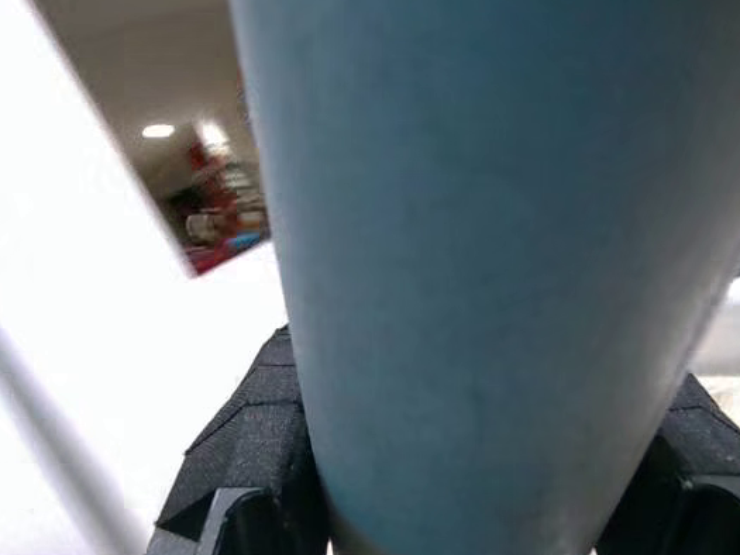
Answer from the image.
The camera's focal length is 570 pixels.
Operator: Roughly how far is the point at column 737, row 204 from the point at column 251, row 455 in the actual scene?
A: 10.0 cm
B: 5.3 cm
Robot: B: 5.3 cm
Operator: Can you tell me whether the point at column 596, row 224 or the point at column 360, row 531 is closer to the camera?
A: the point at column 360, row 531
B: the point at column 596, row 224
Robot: B: the point at column 596, row 224
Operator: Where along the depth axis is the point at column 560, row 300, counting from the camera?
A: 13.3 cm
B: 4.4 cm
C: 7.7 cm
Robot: B: 4.4 cm
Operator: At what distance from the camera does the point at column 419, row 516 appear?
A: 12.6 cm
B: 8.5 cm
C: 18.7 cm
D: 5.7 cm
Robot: D: 5.7 cm
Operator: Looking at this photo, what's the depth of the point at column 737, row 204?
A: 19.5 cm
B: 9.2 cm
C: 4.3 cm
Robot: C: 4.3 cm
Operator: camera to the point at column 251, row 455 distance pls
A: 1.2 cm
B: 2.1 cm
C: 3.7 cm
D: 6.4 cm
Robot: D: 6.4 cm
